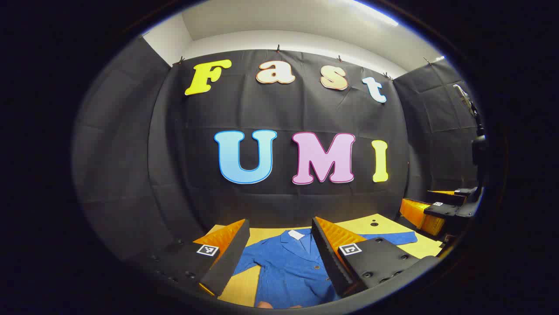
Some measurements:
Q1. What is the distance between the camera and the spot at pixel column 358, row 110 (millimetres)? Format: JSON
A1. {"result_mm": 696}

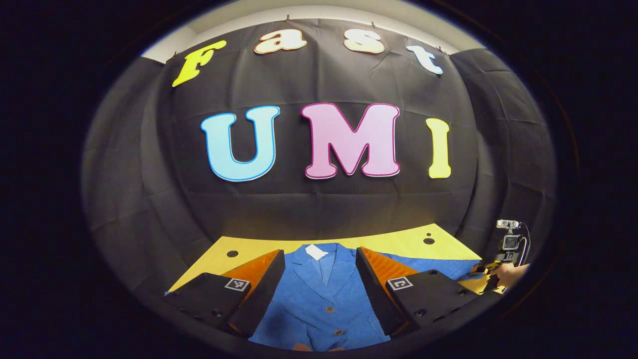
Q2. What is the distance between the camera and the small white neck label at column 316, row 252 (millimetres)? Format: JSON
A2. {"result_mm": 587}

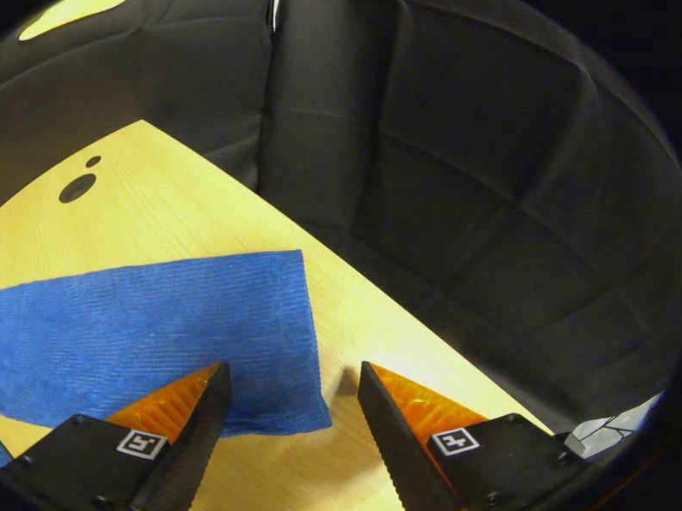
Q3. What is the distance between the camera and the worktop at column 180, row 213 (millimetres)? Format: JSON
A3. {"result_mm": 207}

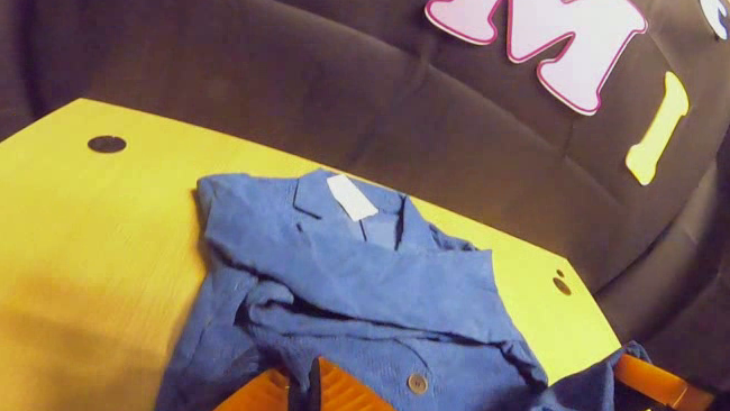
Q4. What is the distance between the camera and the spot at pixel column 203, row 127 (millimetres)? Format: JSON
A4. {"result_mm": 470}

